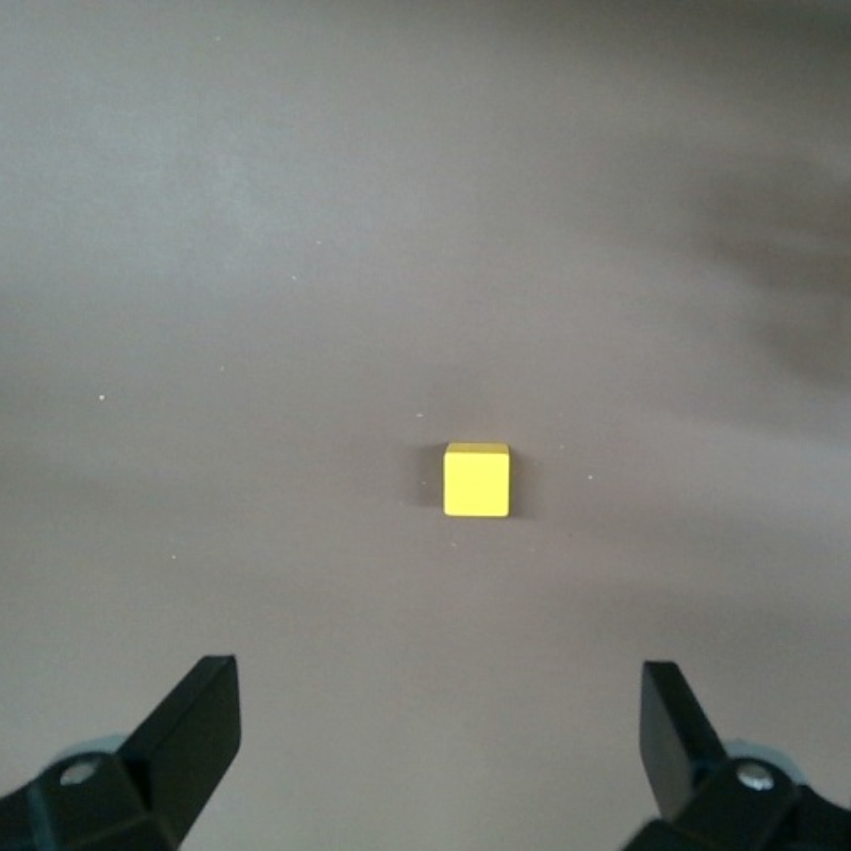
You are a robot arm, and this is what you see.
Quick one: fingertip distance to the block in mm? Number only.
361
